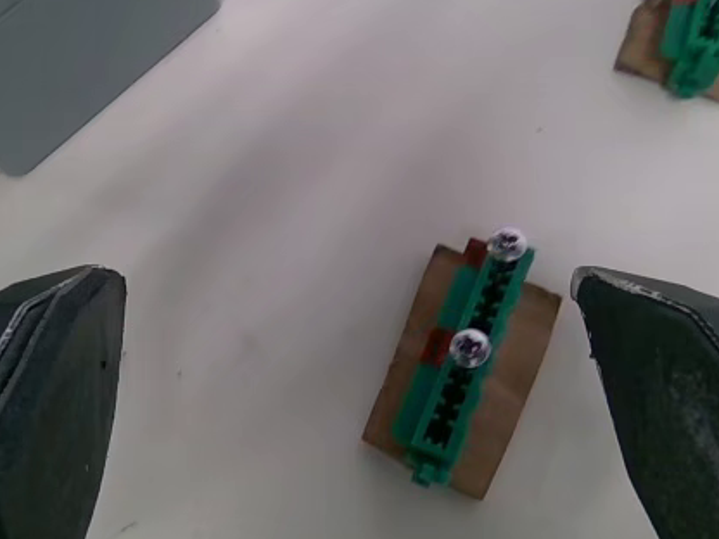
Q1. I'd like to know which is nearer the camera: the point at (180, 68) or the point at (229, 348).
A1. point at (229, 348)

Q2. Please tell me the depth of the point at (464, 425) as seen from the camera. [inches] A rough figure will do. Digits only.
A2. 5

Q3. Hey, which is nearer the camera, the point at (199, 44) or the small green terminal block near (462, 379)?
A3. small green terminal block near (462, 379)

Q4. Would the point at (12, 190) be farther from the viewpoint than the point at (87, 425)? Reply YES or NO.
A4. YES

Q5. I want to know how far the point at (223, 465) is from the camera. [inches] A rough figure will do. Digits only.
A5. 5

